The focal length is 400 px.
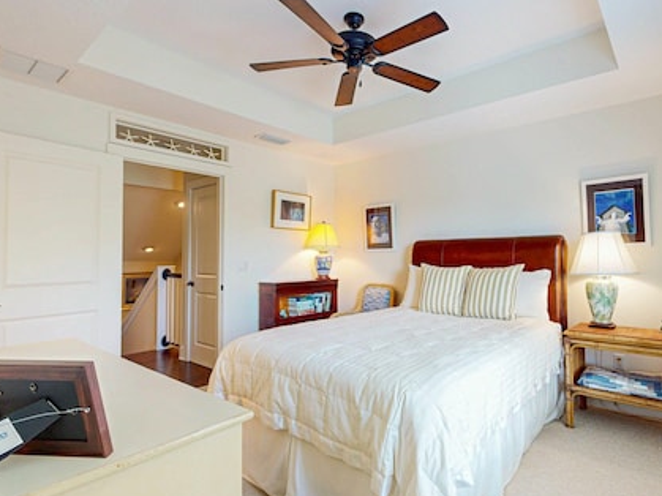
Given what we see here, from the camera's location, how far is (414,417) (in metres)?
1.42

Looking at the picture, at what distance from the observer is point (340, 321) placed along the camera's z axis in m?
2.86

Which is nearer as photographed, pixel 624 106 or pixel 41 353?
pixel 41 353

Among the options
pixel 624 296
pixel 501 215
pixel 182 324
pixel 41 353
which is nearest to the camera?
pixel 41 353

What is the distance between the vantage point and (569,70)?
97.5 inches

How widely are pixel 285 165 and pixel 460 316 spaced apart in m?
2.63

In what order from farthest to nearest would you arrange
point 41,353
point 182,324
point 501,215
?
point 182,324 → point 501,215 → point 41,353

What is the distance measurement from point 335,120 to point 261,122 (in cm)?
88

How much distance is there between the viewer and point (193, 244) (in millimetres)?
5054

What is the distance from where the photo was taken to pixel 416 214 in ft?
13.5

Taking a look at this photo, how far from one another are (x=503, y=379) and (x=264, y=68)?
218 centimetres

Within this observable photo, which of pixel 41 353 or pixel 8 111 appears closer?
pixel 41 353

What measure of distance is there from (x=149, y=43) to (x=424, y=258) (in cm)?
280

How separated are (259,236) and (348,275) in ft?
3.75

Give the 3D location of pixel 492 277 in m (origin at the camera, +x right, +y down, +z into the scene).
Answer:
(1.29, 0.23, 2.98)

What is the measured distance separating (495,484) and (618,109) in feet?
9.05

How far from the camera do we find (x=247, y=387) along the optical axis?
2198 mm

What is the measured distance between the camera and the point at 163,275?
5659mm

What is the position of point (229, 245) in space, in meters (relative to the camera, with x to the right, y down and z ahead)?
(-0.97, -0.02, 4.18)

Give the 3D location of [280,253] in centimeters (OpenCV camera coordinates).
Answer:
(-52, 6, 456)

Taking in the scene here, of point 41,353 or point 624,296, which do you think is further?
point 624,296

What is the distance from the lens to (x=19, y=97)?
10.1 feet

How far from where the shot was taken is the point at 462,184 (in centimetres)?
373
